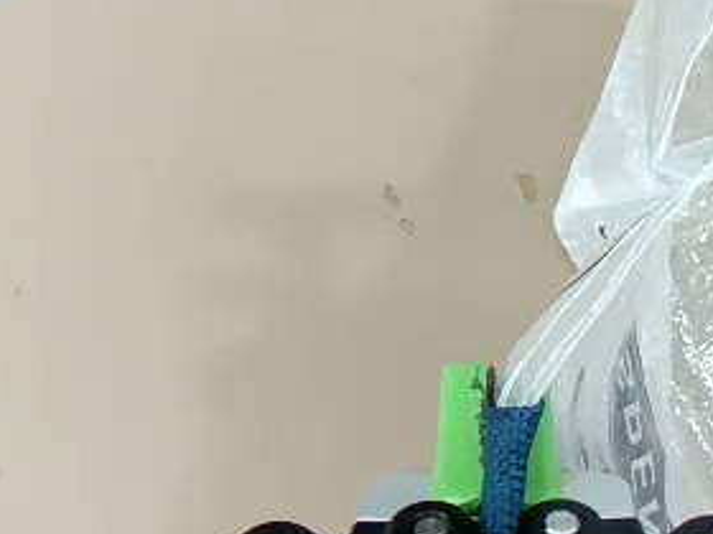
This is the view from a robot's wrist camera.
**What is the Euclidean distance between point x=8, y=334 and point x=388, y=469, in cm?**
That's roughly 19.4 cm.

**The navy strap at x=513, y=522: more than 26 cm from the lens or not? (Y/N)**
N

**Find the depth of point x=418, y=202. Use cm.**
That's 39.3 cm.

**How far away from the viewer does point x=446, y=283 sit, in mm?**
Close to 391 mm.

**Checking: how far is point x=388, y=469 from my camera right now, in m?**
0.398 m or so.

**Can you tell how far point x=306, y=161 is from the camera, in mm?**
Estimated at 401 mm.

